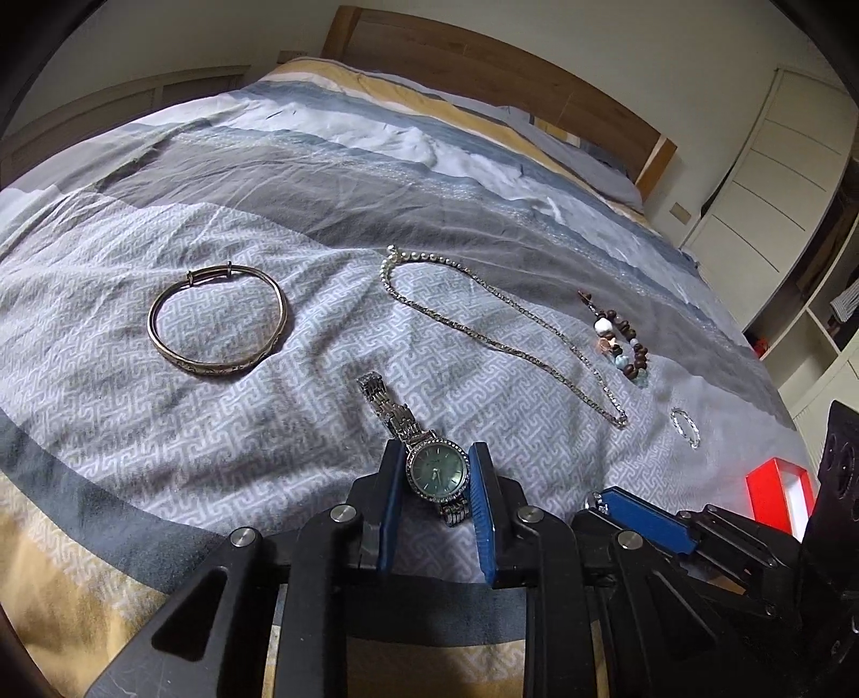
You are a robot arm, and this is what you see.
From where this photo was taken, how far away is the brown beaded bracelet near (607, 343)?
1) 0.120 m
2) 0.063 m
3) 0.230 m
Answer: 3)
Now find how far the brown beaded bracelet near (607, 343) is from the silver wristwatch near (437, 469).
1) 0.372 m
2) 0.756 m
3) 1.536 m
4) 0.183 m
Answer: 4)
